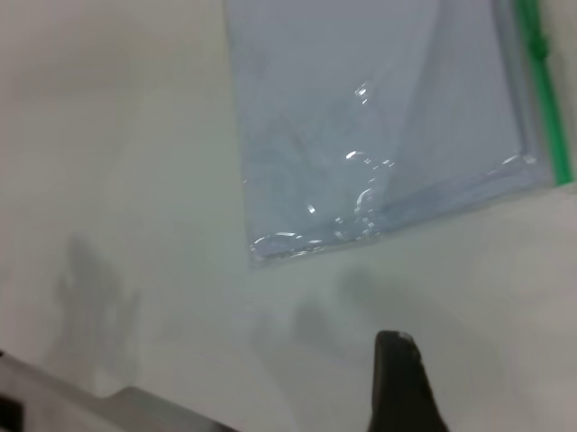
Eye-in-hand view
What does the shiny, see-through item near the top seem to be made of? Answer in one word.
Plastic
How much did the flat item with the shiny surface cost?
Can't tell from the photo.
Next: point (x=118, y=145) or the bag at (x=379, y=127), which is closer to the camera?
I'd say the bag at (x=379, y=127).
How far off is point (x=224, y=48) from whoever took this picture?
It's roughly 44.7 cm from the lens.
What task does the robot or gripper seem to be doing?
It seems to be reaching for or handling a clear bag on a pale surface.
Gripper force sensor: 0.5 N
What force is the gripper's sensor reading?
The gripper's force sensor reads 0.5 N.
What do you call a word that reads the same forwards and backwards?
A palindrome
